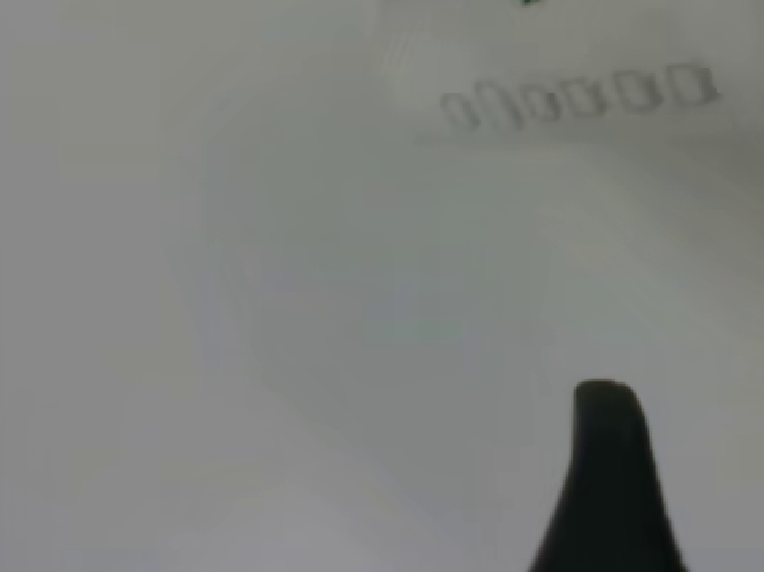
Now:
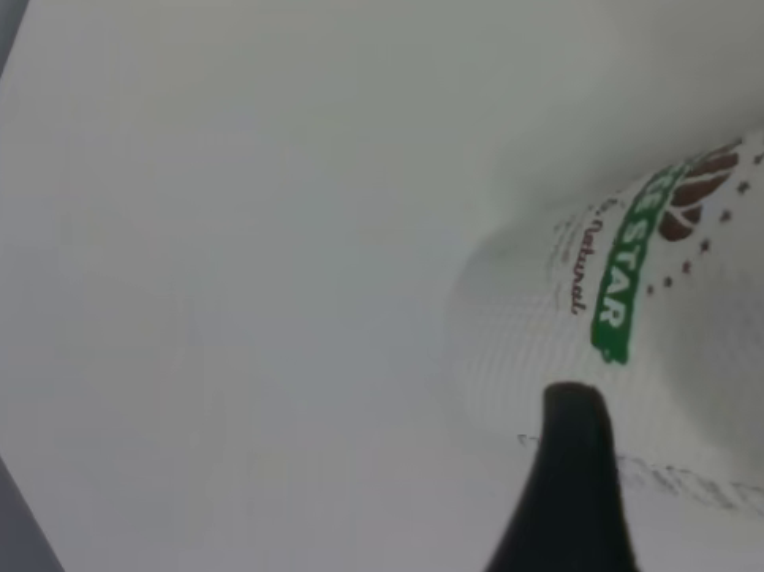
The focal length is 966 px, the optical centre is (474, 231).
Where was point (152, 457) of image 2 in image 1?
out of view
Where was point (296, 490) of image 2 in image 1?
[155, 278]
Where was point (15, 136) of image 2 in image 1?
out of view
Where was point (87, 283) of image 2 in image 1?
out of view
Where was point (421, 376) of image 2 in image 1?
[297, 149]
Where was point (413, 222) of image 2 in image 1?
[300, 6]
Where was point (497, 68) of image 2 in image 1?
out of view
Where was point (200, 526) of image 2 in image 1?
[37, 336]
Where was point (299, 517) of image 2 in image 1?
[156, 305]
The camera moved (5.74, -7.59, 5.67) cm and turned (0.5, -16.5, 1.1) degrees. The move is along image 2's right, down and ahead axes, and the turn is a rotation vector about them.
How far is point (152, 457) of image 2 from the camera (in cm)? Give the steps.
Same point in image 1: out of view, so can't triangulate
Estimated depth ≈ 44.1 cm
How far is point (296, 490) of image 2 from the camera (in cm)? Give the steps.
Same point in image 1: (155, 278)
Lens distortion: small
Without the rotation = (155, 278) rotated by (-0.5, 16.5, -1.1) degrees = (445, 287)
Parallax in y = 287 - 490 = -203 px
Pixels from centre = 287 - 231 = 56 px
Depth = (focal length * move down - pixels from centre * move ahead) / parallax = (966 * (-7.59) - 56 * 5.67) / (-203) = (-7331.94 - 317.52) / (-203) = -7649.46 / (-203) = 37.7 cm
